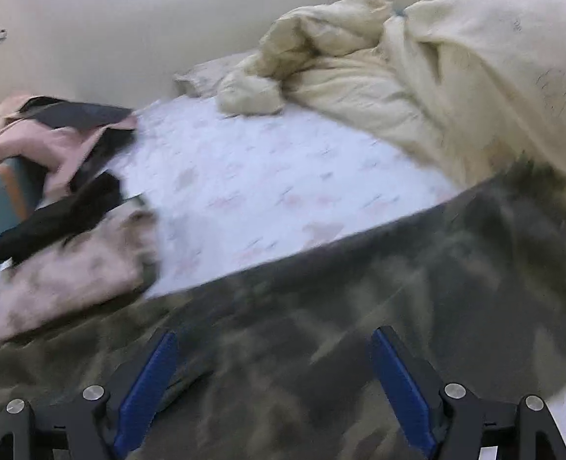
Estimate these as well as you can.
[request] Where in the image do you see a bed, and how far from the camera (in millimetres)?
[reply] x=248, y=171, 526 mm
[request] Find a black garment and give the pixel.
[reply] x=61, y=215
